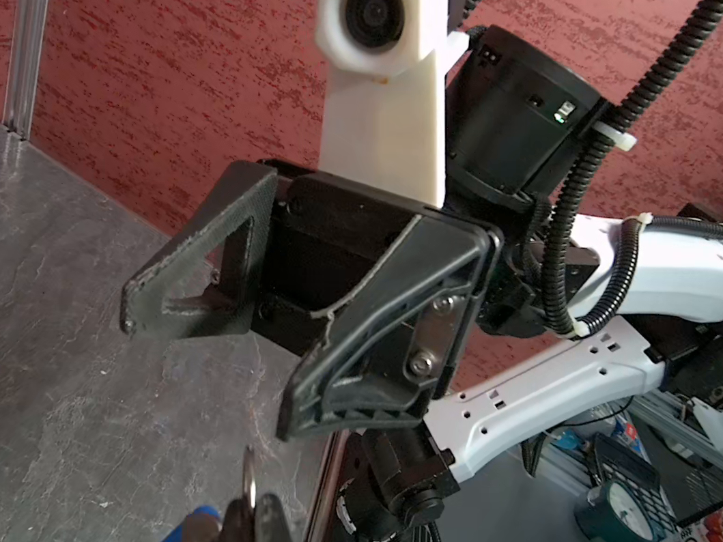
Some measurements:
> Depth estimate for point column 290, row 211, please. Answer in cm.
18.2 centimeters
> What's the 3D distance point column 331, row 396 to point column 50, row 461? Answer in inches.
15.5 inches
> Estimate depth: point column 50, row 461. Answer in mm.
375 millimeters
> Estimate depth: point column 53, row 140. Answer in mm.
746 millimeters
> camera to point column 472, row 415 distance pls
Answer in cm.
46.7 centimeters
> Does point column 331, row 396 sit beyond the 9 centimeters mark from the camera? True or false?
True
